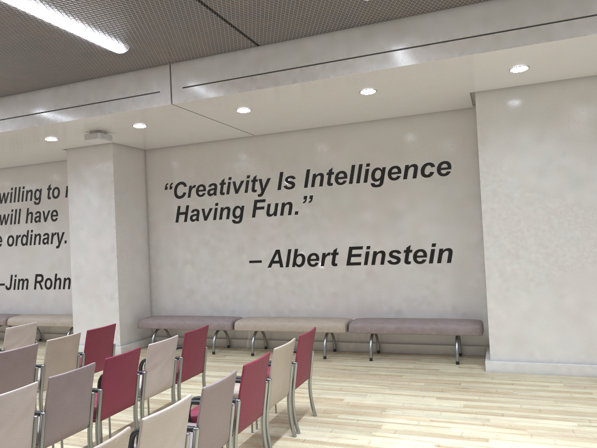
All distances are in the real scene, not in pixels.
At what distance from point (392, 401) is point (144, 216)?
18.8ft

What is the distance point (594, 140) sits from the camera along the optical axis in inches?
239

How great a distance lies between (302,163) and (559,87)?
12.4 feet

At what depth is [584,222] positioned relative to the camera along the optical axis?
240 inches

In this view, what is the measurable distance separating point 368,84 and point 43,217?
7451 millimetres

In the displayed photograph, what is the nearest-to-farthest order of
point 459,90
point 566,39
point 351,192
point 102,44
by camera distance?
1. point 566,39
2. point 102,44
3. point 459,90
4. point 351,192

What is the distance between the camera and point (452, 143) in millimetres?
7466

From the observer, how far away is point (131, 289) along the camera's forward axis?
887 centimetres

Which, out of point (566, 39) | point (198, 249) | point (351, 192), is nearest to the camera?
point (566, 39)

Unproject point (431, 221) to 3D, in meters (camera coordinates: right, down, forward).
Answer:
(1.95, -0.04, 7.56)

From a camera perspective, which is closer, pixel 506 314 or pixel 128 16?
pixel 128 16

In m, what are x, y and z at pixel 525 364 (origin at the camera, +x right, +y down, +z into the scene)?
(2.75, 1.70, 6.26)

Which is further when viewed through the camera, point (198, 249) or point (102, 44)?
point (198, 249)

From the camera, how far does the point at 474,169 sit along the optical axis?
24.1 ft

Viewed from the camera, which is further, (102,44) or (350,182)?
(350,182)

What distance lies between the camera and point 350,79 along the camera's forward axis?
5729 mm

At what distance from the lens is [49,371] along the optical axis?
17.0 ft

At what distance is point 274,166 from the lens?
8.48 meters

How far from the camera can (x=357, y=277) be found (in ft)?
26.1

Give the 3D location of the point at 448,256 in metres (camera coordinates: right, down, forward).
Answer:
(2.16, 0.46, 7.48)

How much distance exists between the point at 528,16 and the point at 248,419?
174 inches

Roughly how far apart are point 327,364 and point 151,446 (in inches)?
183

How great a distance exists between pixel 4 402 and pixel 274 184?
5.69m
